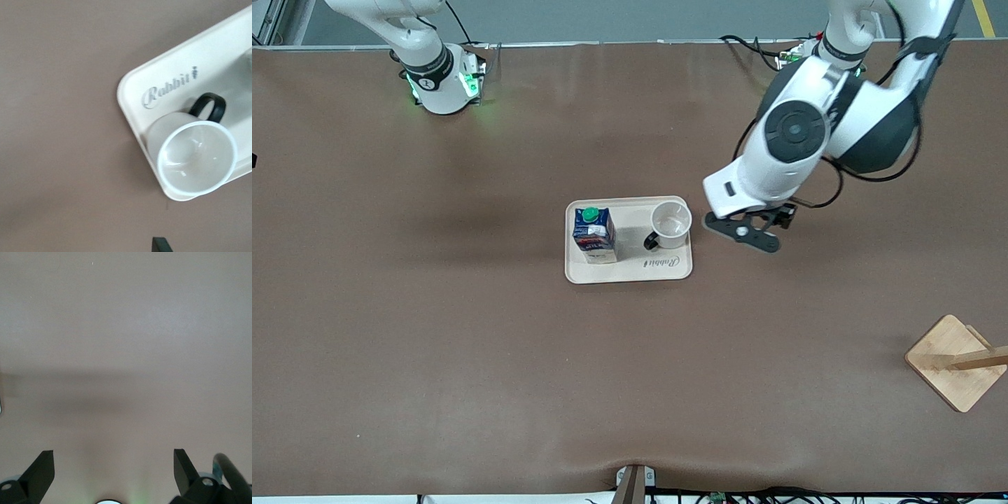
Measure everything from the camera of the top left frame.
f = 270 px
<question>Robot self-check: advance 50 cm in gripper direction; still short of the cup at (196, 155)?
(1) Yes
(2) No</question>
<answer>2</answer>
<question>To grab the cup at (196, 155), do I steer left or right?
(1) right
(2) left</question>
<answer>1</answer>
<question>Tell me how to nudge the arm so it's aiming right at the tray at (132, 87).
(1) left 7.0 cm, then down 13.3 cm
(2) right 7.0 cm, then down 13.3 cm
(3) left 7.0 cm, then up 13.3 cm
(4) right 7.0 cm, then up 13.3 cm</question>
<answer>4</answer>
